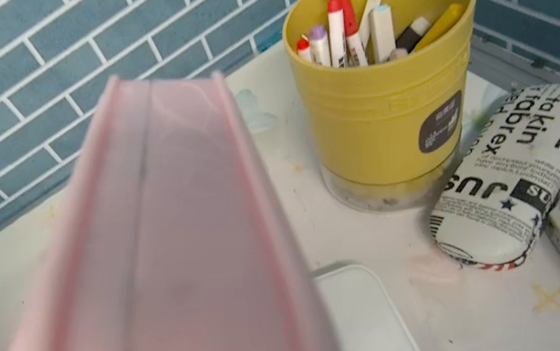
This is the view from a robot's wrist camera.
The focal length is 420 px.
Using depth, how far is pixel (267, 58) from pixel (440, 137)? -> Approximately 30.1 centimetres.
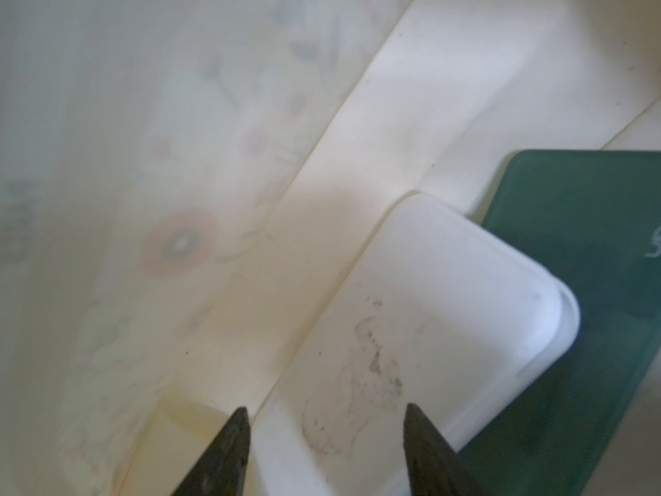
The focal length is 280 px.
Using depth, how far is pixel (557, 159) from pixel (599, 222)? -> Approximately 3.4 centimetres.
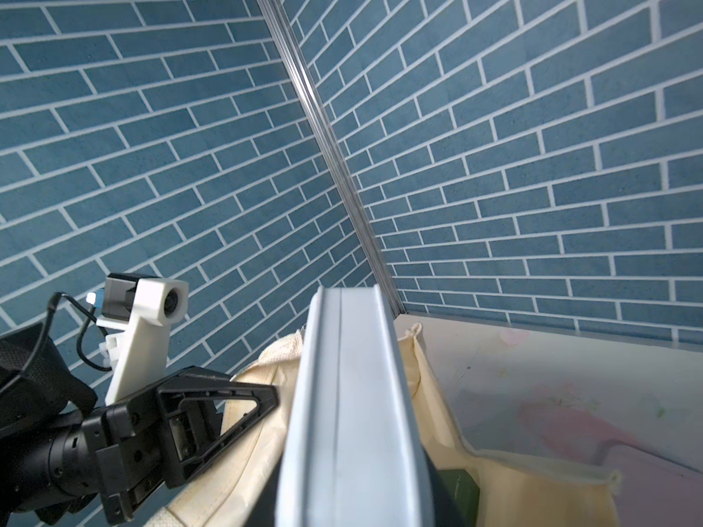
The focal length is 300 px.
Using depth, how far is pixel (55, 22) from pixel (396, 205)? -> Approximately 64.4 centimetres.
